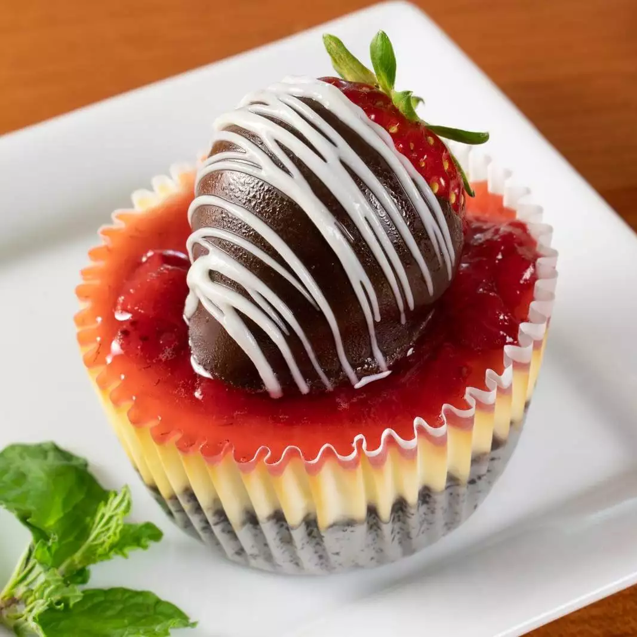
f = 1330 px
Find out if the spot at pixel [97, 437] is farther than 98 mm from the camera
Answer:
Yes.
Along the viewing direction, how far away is the mini cheesecake @ [317, 329]? (Unit: millimeters)
Answer:
180
Is the spot at pixel [372, 537] less than 410 mm from the camera?
Answer:
Yes.
